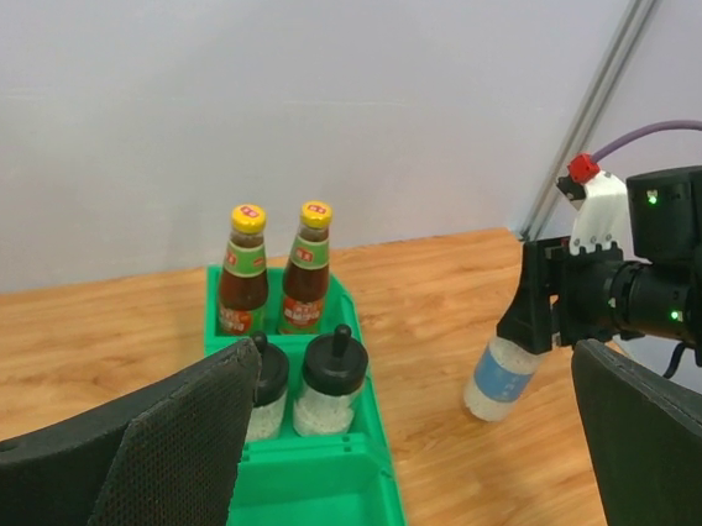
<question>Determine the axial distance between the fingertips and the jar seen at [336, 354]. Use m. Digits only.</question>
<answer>0.190</answer>
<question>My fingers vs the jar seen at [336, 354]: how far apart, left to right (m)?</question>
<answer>0.083 to the left</answer>
